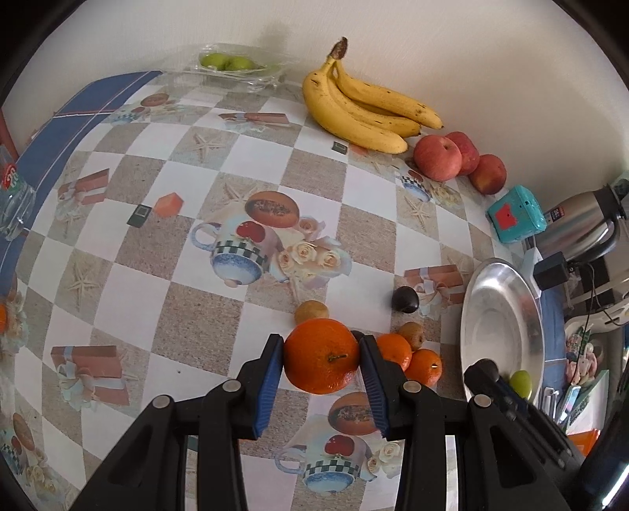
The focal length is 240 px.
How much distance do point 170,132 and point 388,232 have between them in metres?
0.288

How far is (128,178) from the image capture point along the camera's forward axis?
0.186 meters

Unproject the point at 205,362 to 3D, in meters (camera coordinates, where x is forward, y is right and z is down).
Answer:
(0.163, -0.087, 0.065)

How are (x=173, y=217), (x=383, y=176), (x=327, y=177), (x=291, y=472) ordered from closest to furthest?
(x=291, y=472)
(x=173, y=217)
(x=327, y=177)
(x=383, y=176)

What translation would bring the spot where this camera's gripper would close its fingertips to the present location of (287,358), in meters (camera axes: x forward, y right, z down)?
(-0.023, -0.014, 0.003)

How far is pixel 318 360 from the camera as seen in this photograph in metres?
0.102

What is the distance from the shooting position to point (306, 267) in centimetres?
21.3

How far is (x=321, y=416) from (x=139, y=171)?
302 mm

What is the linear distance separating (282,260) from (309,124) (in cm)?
21.0

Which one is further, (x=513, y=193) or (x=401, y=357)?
(x=513, y=193)

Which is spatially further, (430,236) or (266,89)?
(266,89)

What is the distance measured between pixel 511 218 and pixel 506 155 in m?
0.189

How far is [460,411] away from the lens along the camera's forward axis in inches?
2.53

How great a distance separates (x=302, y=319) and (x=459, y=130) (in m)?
0.450

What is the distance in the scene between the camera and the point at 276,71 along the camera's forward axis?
0.753 feet

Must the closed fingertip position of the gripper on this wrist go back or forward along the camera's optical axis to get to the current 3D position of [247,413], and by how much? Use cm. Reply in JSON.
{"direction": "back", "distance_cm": 6.4}

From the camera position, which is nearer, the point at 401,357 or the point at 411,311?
the point at 401,357

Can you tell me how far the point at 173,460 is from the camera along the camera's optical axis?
46 mm

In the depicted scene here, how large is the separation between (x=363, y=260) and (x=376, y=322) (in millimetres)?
61

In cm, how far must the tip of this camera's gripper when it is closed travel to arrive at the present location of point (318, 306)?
5.4

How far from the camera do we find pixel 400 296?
0.695 feet

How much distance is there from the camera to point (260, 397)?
0.073m

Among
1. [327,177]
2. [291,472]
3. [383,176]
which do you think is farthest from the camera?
[383,176]

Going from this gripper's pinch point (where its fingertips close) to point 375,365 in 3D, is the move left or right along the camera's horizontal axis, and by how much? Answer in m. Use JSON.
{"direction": "right", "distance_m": 0.023}

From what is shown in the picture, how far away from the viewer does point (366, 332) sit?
0.208 metres

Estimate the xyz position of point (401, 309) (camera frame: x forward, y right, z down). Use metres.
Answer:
(0.213, 0.076, 0.030)

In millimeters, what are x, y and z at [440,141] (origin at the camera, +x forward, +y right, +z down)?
(273, 173, -192)
